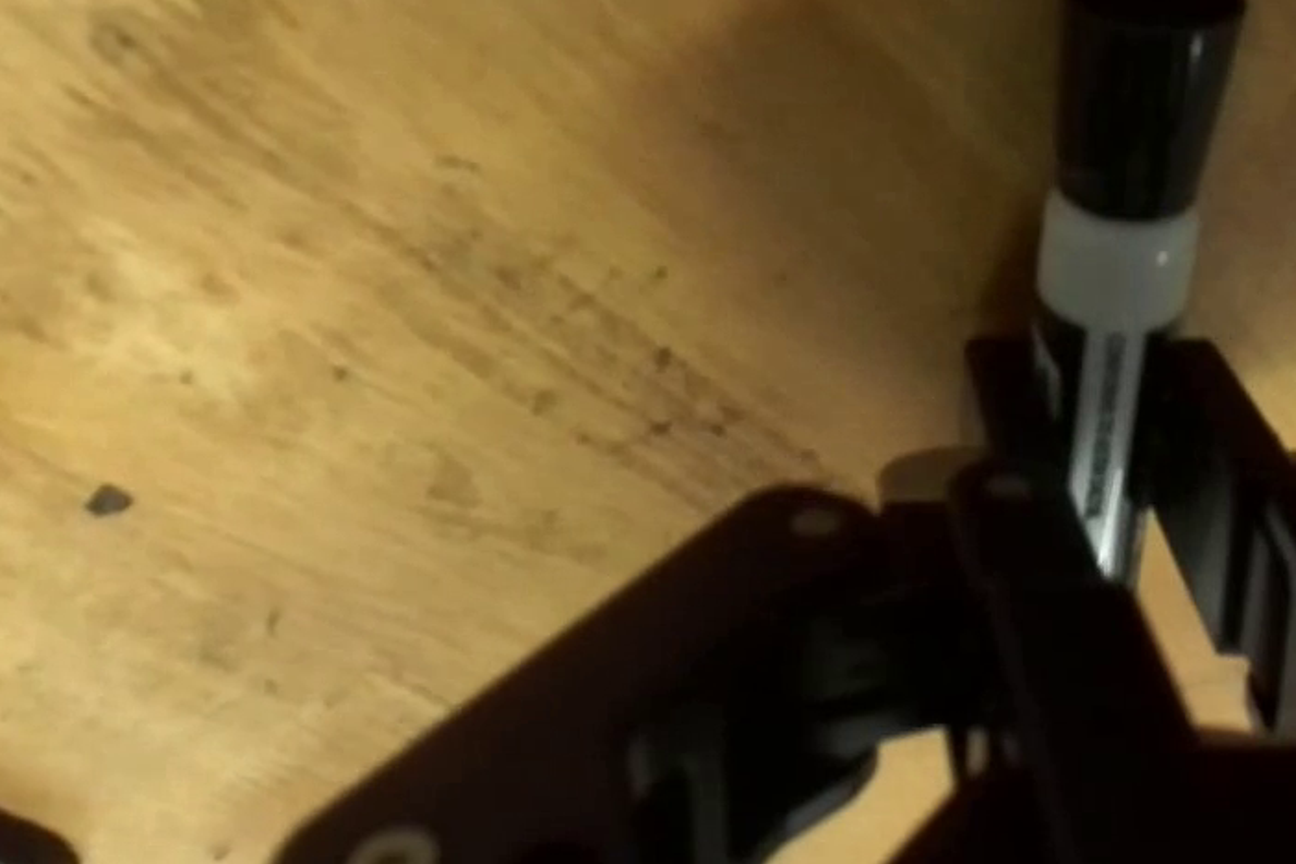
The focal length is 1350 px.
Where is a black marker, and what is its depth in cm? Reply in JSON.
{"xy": [1145, 98], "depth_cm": 13.5}
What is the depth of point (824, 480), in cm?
18.5
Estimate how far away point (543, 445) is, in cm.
17.8
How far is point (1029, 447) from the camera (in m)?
0.140
